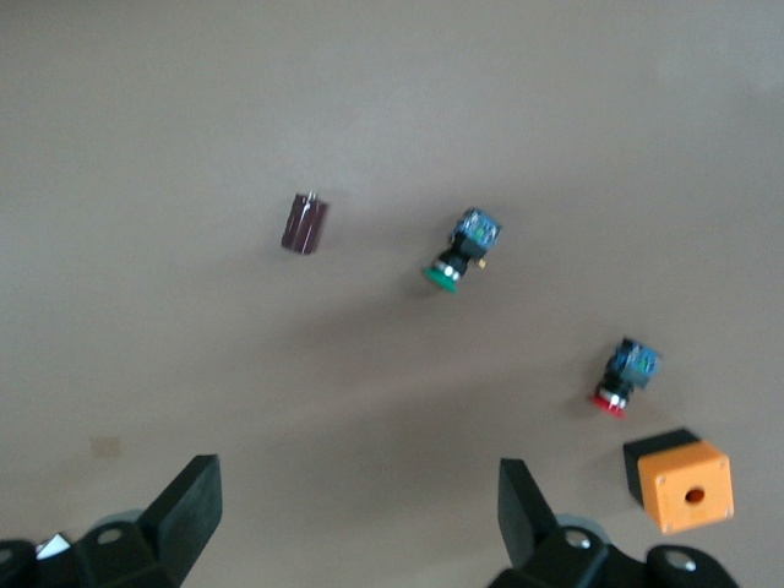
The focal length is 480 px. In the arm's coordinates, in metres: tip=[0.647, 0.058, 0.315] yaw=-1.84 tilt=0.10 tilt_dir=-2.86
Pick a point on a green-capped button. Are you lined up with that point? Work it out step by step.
Green-capped button: pixel (459, 251)
Where the gripper would land: (364, 293)
Error right in the picture ≈ 0.090 m
Error up in the picture ≈ 0.042 m
Picture right, in the arm's axes = (cos(yaw), sin(yaw)) = (cos(-1.84), sin(-1.84)) = (-0.266, -0.964)
Picture up, in the arm's axes = (-sin(yaw), cos(yaw)) = (0.964, -0.266)
Move = error right · picture right + error up · picture up = 0.090 · (-0.266, -0.964) + 0.042 · (0.964, -0.266) = (0.017, -0.098) m
New position = tip + move = (0.647, 0.058) + (0.017, -0.098) = (0.664, -0.040) m
Distance to move = √(0.017² + (-0.098)²) = 0.099 m
Lined up (within 0.02 m)? 0.099 ≥ 0.02, so no
